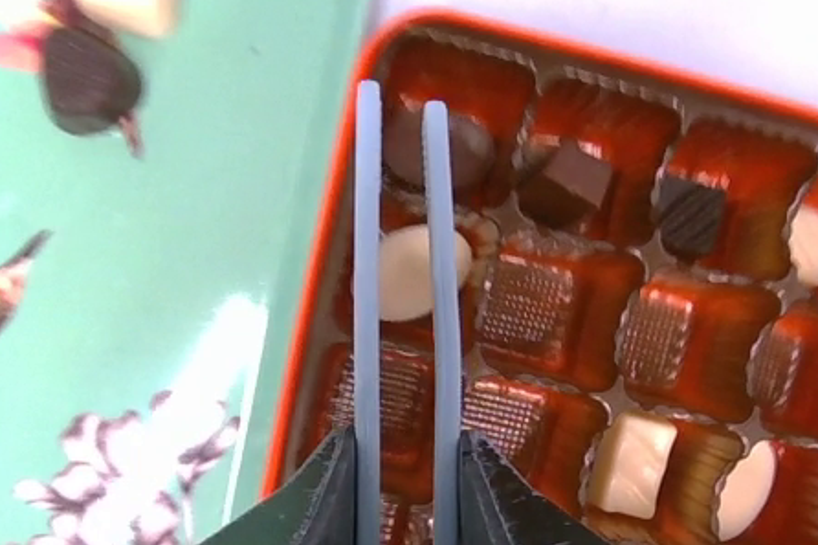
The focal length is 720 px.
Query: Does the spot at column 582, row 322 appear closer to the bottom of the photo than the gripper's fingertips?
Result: No
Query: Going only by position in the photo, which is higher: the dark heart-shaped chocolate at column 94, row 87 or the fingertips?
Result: The dark heart-shaped chocolate at column 94, row 87
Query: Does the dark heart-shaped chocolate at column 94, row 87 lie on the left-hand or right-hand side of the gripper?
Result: Left
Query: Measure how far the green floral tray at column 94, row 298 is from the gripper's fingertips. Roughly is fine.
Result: About 14 cm
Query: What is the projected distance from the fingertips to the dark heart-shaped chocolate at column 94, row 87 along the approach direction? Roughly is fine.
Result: About 12 cm
